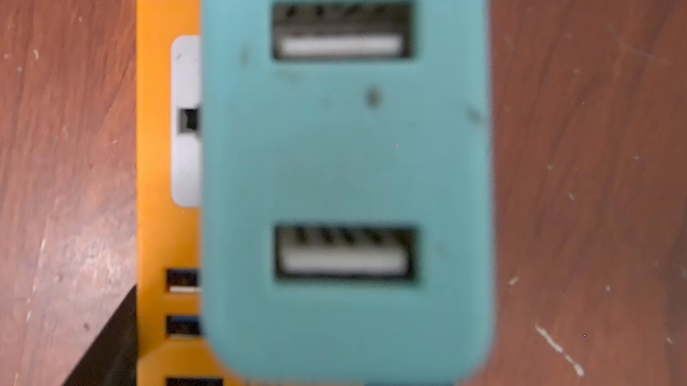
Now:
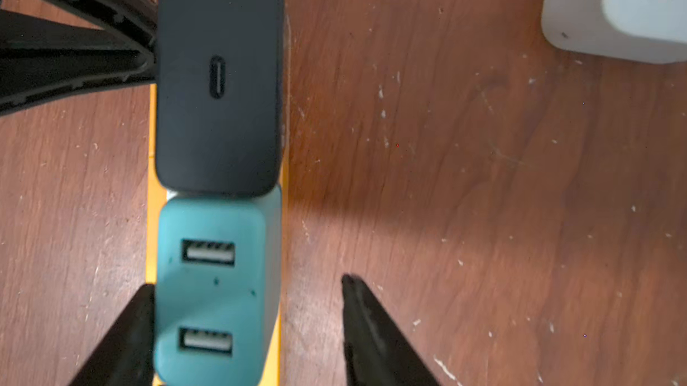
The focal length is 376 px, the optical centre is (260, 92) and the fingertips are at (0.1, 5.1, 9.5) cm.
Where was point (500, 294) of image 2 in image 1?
[621, 234]
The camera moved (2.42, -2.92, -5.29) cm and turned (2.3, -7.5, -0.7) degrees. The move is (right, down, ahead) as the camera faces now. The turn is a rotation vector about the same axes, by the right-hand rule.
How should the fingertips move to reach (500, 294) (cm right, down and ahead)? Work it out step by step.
In image 1: (621, 234)
Lens distortion: small
Corrected for the turn = (621, 234) rotated by (-2.3, 7.5, 0.7) degrees = (736, 281)
Shift in x = 736 − 500 = 236 px
Pixels from centre = 736 − 260 = 476 px
Depth = (focal length × move right − pixels from centre × move ahead) ÷ shift = (376 × 2.42 − 476 × (-5.29)) ÷ 236 = (909.92 − (-2518.04)) ÷ 236 = 3427.96 ÷ 236 = 14.5 cm
Right of the camera ≈ 9.3 cm
Down from the camera ≈ 7.3 cm
Offset = (right, down, depth) − fingertips = (9.3, 7.3, 14.5) − (0.1, 5.1, 9.5) = (9.2, 2.2, 5.0) cm
Between the fingers? no
